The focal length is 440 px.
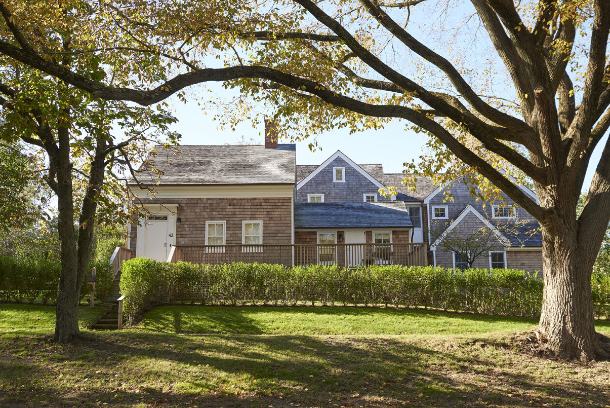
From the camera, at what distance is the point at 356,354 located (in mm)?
8612

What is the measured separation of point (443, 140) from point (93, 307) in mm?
11384

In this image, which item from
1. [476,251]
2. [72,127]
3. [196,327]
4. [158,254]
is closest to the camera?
[72,127]

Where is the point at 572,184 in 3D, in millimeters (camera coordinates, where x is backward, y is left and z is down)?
(-8829, -5350, -384)

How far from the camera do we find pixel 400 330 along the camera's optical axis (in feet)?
37.7

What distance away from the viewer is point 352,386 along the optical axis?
720 centimetres

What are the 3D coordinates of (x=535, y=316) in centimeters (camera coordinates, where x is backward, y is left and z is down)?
(-1358, -709, 345)

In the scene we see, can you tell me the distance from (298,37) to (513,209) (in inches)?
254

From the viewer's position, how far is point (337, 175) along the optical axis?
30377mm

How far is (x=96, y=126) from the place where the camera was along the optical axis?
8654mm

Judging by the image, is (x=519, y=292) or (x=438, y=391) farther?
(x=519, y=292)

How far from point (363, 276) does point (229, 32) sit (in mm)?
8513

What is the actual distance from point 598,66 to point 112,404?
10.1m

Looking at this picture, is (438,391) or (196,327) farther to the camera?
(196,327)

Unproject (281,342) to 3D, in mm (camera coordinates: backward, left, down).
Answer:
(-9407, 493, 2942)

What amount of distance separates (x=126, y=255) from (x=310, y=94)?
1212 centimetres

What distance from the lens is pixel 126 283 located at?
1229 centimetres

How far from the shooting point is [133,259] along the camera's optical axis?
13.6 metres

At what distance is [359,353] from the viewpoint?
28.4 feet

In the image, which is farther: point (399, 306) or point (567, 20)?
point (399, 306)

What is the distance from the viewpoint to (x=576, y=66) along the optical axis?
9267 mm

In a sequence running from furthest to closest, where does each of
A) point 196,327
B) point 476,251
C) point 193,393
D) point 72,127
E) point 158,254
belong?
point 476,251
point 158,254
point 196,327
point 72,127
point 193,393

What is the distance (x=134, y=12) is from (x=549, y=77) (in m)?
8.55
